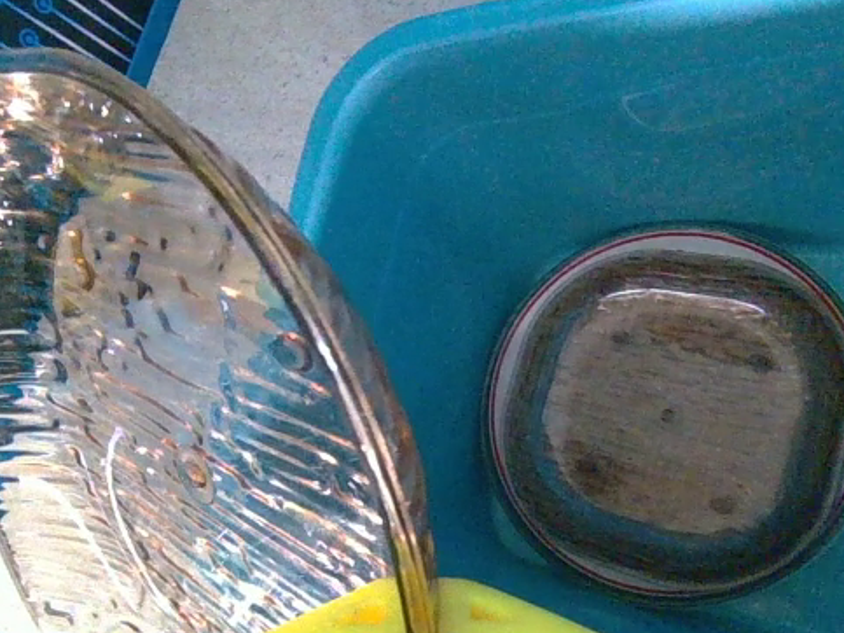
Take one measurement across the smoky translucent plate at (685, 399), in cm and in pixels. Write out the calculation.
Real size ≈ 16.9 cm
Edge pixels: (682, 229), (682, 600)
Apparent size = 600 - 229 = 371 px
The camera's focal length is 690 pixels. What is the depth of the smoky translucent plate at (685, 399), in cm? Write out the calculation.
Depth = focal length × real size / apparent size = 690 × 16.9 / 371 = 31.4 cm
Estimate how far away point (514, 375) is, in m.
0.346
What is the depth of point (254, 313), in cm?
12.3
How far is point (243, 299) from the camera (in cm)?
12.4
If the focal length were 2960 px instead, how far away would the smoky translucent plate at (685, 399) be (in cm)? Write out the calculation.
Depth = focal length × real size / apparent size = 2960 × 16.9 / 371 = 134.8 cm
